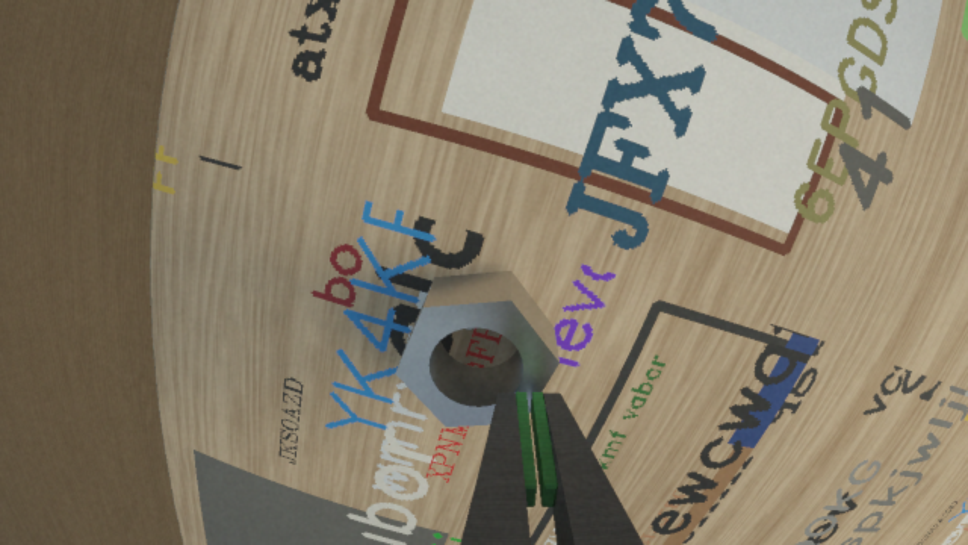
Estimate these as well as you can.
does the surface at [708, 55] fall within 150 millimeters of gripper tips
Yes.
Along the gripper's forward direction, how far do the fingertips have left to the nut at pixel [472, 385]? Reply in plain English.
That'd be 13 millimeters.
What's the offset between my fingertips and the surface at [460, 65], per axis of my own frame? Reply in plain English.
Looks like 15 millimeters left, 71 millimeters up and 19 millimeters forward.
